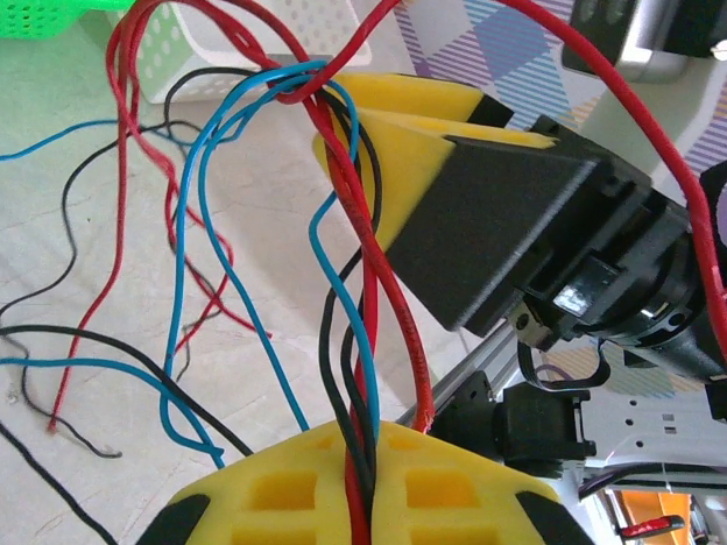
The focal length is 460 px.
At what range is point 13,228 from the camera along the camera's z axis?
260 millimetres

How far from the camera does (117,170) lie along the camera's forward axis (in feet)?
1.028

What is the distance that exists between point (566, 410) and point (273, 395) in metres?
0.261

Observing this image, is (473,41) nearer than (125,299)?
No

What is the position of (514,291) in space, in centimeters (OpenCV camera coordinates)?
(4.4, 0.6, 13.3)

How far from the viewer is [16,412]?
24.1 cm

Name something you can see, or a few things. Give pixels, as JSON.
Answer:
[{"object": "cables", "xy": [361, 341]}]

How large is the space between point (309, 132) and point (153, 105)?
164 millimetres

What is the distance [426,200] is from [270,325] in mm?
283

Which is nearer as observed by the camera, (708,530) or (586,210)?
(586,210)

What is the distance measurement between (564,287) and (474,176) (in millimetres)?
48

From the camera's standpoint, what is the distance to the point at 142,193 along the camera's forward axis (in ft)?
1.060

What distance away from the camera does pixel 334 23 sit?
0.442 meters

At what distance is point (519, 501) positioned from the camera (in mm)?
61

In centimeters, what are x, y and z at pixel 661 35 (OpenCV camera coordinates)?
(8.7, -7.0, 13.4)

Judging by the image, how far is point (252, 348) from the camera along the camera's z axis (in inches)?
14.10

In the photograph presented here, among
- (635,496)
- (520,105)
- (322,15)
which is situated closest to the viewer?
(322,15)

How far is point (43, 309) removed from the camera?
26.2 centimetres
